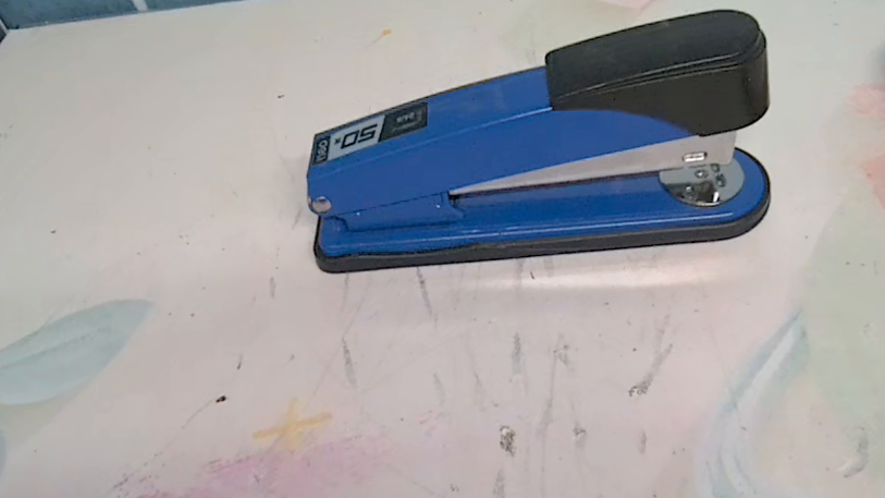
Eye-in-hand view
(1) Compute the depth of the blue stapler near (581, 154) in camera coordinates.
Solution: 225 millimeters.
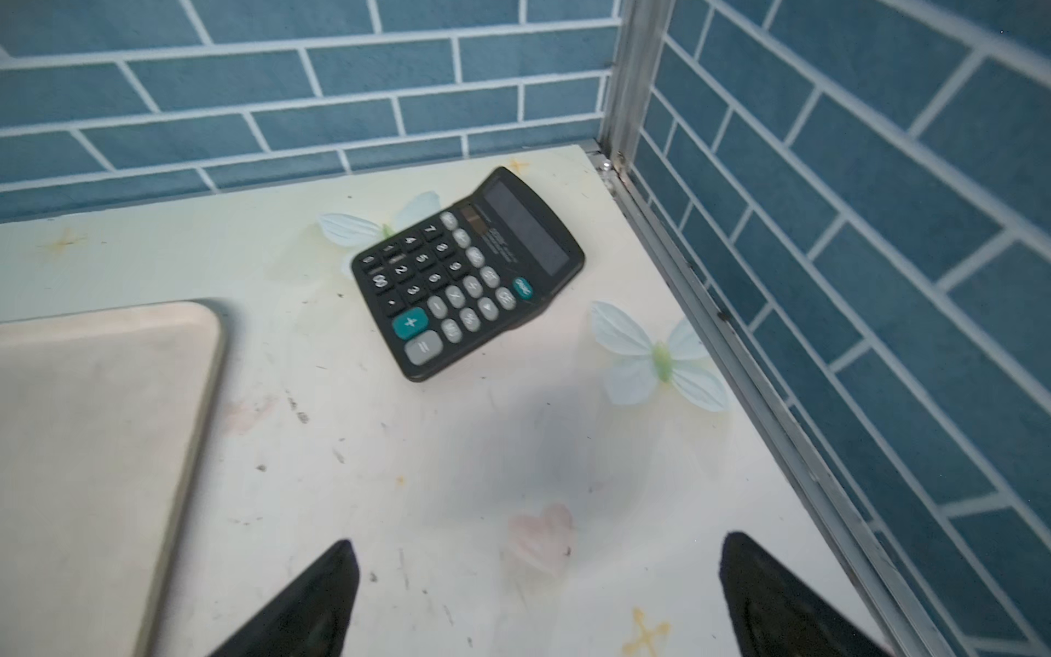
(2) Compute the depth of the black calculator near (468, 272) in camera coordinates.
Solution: 273 millimeters.
